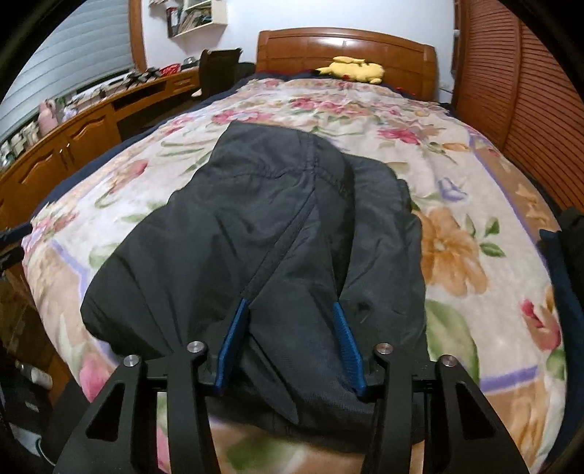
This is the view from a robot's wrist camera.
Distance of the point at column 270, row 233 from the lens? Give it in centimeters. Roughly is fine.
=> Close to 14 centimeters.
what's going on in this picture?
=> A black gripper with blue-edged fingers is over a dark piece of fabric spread on a bed with a floral cover.
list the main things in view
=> bed, floral bedspread, dark garment or cloth, yellow plush, wooden furniture, gripper
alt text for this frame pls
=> Dark cloth lying on a flower-patterned bed in front of a robot-style gripper.
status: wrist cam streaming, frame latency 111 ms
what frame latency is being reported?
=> 111 ms
